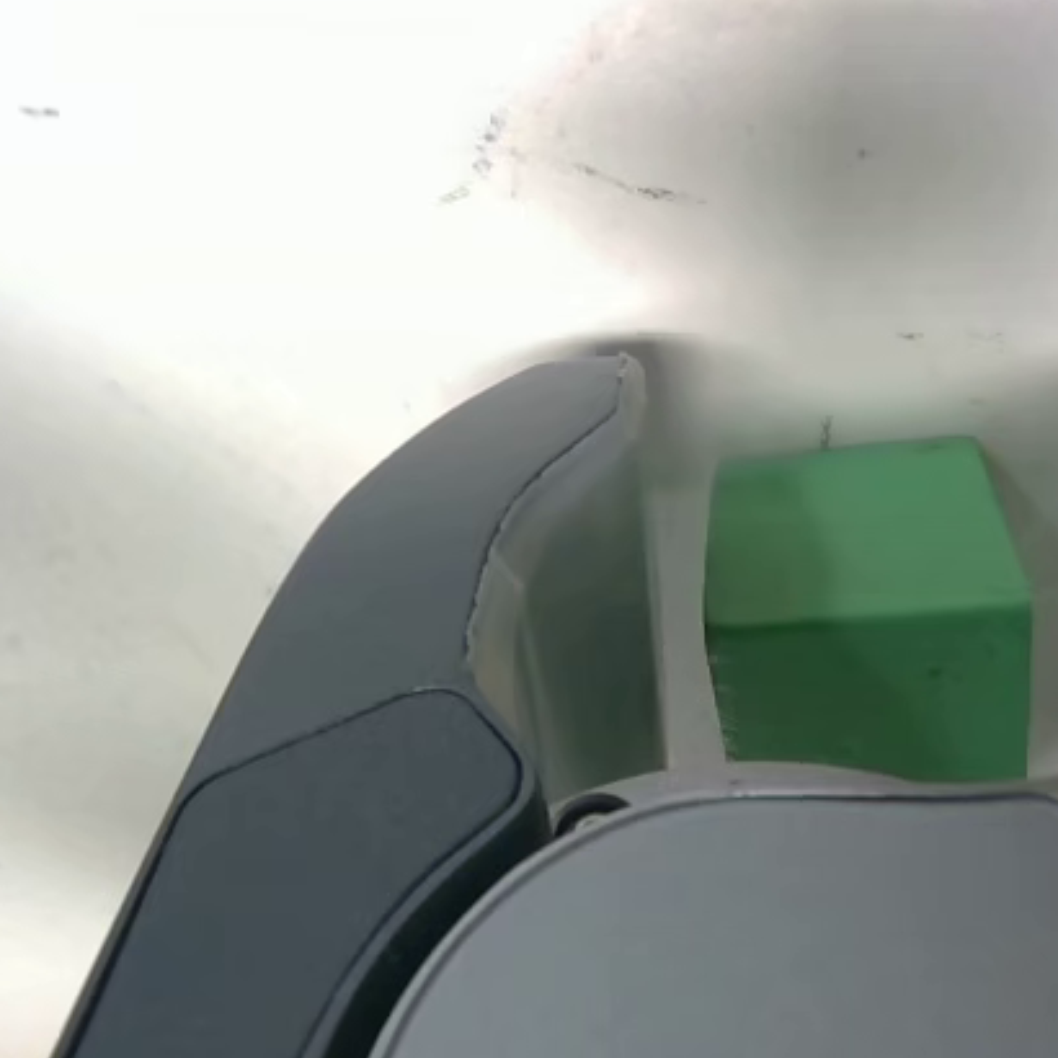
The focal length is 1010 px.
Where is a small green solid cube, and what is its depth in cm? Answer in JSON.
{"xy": [870, 599], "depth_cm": 12.4}
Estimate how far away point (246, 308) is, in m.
0.15
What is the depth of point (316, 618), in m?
0.09
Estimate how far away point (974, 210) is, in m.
0.13
